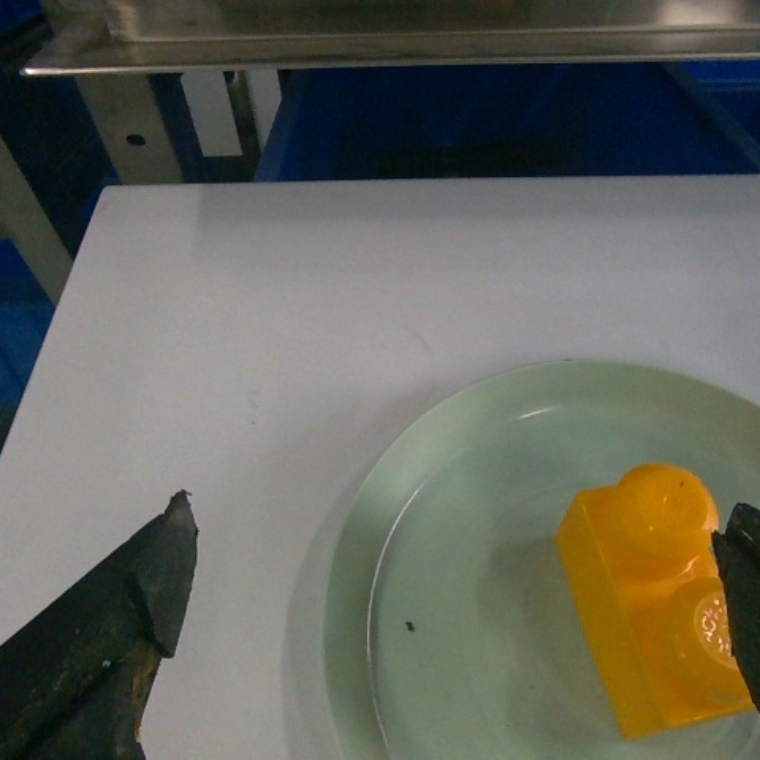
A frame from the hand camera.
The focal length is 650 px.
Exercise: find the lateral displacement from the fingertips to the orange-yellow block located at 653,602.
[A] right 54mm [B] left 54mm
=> A
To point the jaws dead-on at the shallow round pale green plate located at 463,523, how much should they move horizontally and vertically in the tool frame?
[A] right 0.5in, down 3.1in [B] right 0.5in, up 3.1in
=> A
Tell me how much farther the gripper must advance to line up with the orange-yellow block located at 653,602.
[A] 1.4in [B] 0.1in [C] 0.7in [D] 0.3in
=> A
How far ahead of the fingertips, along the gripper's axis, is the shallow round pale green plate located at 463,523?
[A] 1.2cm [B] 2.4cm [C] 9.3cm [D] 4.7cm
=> C
